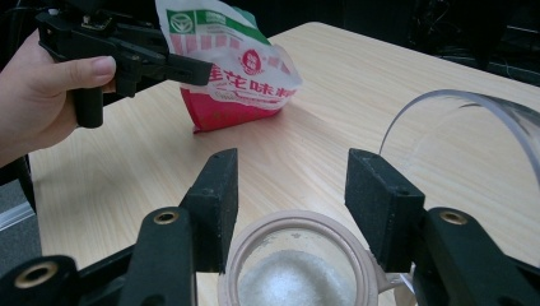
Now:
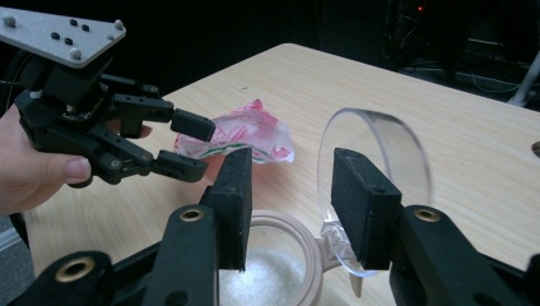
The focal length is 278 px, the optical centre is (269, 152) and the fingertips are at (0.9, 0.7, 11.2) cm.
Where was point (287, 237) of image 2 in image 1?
[326, 243]
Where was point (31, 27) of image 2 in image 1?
out of view
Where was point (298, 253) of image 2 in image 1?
[338, 261]
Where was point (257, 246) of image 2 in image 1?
[288, 250]
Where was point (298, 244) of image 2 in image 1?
[343, 254]
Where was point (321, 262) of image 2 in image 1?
[376, 281]
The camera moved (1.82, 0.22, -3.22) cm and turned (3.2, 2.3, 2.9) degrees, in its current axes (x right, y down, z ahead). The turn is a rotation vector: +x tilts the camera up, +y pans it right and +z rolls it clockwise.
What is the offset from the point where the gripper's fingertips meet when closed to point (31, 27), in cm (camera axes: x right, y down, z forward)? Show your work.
In image 1: out of view, so can't triangulate
Estimated depth ≈ 16.5 cm
Right of the camera ≈ -14.3 cm
Down from the camera ≈ -7.5 cm
From the fingertips = (right, down, depth) - fingertips = (-14.3, -7.5, 16.5) - (0.9, 0.7, 11.2) = (-15.2, -8.2, 5.3) cm
Between the fingers? no
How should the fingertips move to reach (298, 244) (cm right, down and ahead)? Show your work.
In image 1: (343, 254)
Lens distortion: small
With the camera's turn undone = (343, 254) rotated by (-3.2, -2.3, -2.9) degrees = (338, 267)
Disparity in x = 338 - 298 = 40 px
Pixels from centre = 338 - 269 = 69 px
Depth = (focal length · move right - pixels from centre · move ahead) / disparity = (278 · 1.82 - 69 · (-3.22)) / 40 = (505.96 - (-222.18)) / 40 = 728.14 / 40 = 18.2 cm
Right of the camera = (x - centre x) · depth / focal length = (298 - 269) · 18.2 / 278 = 1.9 cm
Down from the camera = (y - centre y) · depth / focal length = (244 - 152) · 18.2 / 278 = 6.0 cm
From the fingertips = (right, down, depth) - fingertips = (1.9, 6.0, 18.2) - (0.9, 0.7, 11.2) = (1.0, 5.3, 7.0) cm
Between the fingers? no
